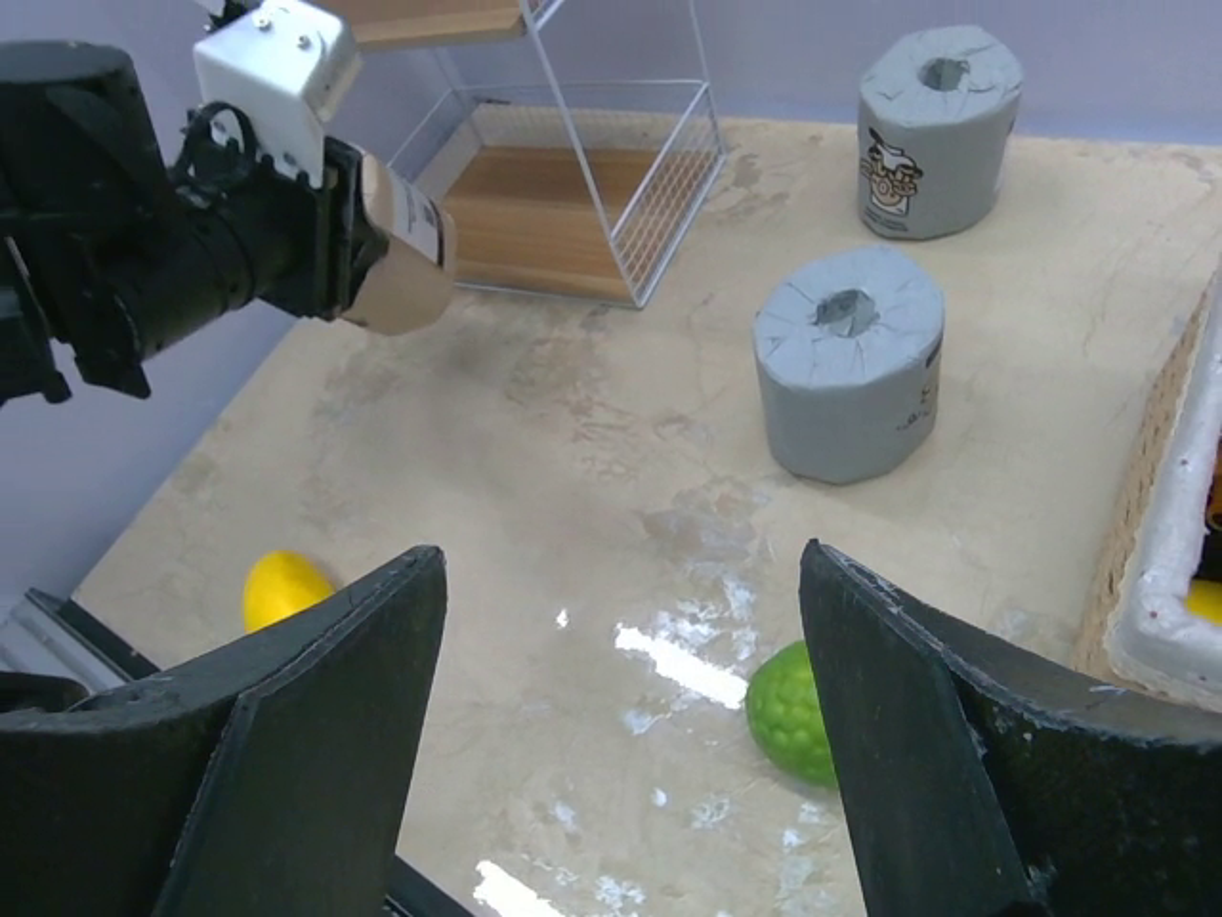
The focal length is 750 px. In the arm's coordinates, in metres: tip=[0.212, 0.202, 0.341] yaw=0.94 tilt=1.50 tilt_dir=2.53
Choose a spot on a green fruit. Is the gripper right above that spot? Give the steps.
Green fruit: at (783, 698)
Where the gripper would land: (812, 839)
Offset right in the image ≈ 0.001 m
Offset up in the image ≈ 0.055 m
Image right, in the arm's axes = (cos(yaw), sin(yaw)) = (cos(0.94), sin(0.94)) = (0.590, 0.808)
Image up, in the arm's axes = (-sin(yaw), cos(yaw)) = (-0.808, 0.590)
Move = offset right × image right + offset up × image up = 0.001 × (0.590, 0.808) + 0.055 × (-0.808, 0.590) = (-0.044, 0.033) m
Goal = tip + move = (0.212, 0.202) + (-0.044, 0.033) = (0.168, 0.235) m
Length of the move = √((-0.044)² + 0.033²) = 0.055 m
Lined up (within 0.02 m)? 0.055 ≥ 0.02, so no
